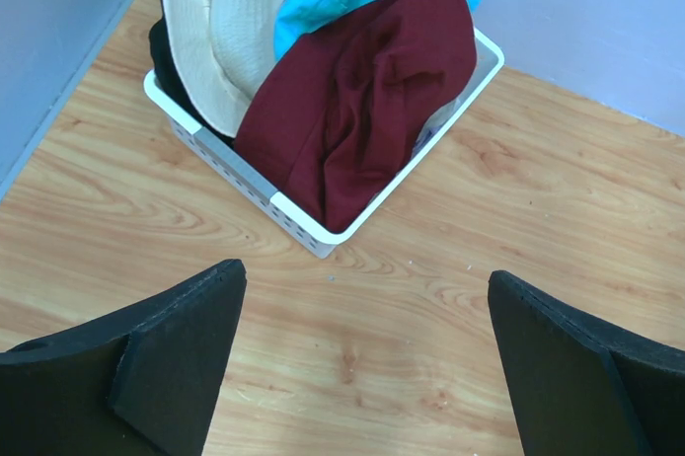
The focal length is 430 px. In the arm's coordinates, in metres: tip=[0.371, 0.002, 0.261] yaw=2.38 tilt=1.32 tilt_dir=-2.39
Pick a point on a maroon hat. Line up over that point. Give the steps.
Maroon hat: pixel (356, 101)
Spot straight below the gripper: (298, 362)
Gap right in the picture ≈ 0.015 m
Gap up in the picture ≈ 0.174 m
Picture right, in the arm's axes = (cos(yaw), sin(yaw)) = (cos(2.38), sin(2.38)) = (-0.724, 0.690)
Picture up, in the arm's axes = (-sin(yaw), cos(yaw)) = (-0.690, -0.724)
Move = gap right * picture right + gap up * picture up = 0.015 * (-0.724, 0.690) + 0.174 * (-0.690, -0.724) = (-0.131, -0.116) m
New position = tip + move = (0.371, 0.002) + (-0.131, -0.116) = (0.240, -0.114) m
Length of the move = sqrt((-0.131)^2 + (-0.116)^2) = 0.175 m
Already lined up (within 0.02 m)? 0.175 >= 0.02, so no
